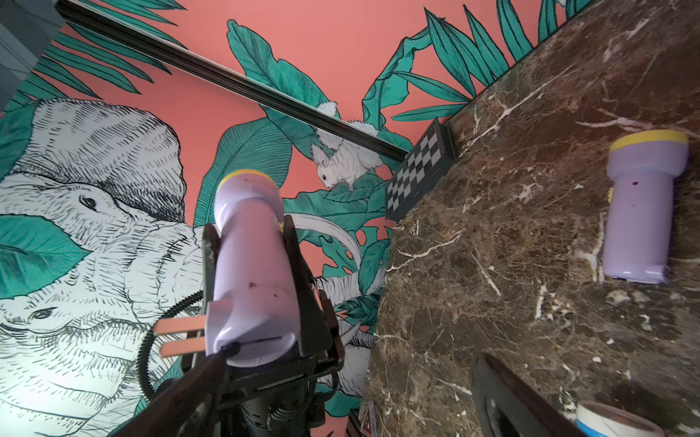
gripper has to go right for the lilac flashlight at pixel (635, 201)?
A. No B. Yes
B
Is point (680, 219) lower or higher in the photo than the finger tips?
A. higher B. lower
A
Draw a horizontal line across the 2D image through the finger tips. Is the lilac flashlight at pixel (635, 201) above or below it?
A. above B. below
A
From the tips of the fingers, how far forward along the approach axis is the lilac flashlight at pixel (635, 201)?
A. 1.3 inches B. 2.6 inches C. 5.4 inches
C
